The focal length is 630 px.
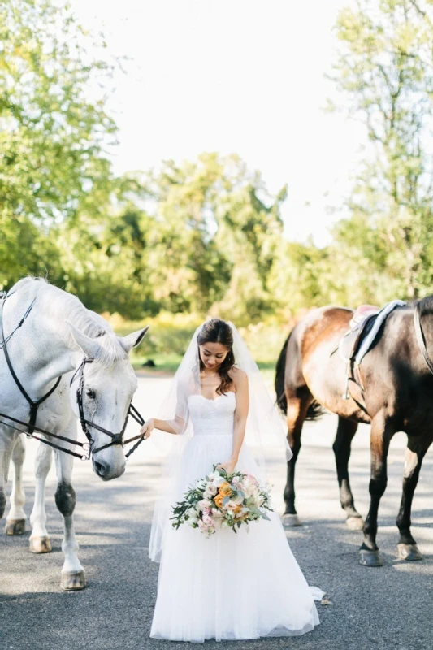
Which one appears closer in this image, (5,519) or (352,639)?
(352,639)

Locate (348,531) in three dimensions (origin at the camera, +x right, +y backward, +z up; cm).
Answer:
(114, -544, -177)

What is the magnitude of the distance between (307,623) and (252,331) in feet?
77.3

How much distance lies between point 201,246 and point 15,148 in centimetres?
2575

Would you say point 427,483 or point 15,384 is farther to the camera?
point 427,483

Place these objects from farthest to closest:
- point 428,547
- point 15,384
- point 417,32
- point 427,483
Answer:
point 417,32 > point 427,483 > point 428,547 > point 15,384

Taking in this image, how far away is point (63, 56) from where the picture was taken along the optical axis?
56.7 ft

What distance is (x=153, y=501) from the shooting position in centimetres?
635

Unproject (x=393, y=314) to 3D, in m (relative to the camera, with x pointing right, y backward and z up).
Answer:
(1.41, -5.06, 0.08)

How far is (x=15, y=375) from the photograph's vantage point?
4016mm

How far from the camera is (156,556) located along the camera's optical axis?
4.39 meters

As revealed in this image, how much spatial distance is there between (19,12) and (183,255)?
24573mm

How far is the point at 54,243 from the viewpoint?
72.9 ft

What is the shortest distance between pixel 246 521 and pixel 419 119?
18354 millimetres

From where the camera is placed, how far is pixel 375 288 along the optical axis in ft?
67.9

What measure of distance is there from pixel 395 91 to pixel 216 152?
2398cm

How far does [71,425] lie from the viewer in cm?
440

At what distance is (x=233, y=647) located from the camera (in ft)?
10.9

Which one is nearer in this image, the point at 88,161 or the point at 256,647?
the point at 256,647

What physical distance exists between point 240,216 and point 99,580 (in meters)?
35.6

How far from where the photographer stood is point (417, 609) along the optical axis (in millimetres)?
3830

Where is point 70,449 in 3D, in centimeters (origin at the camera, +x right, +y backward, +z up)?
(-100, -432, -85)

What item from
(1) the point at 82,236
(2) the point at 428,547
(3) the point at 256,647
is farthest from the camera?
(1) the point at 82,236
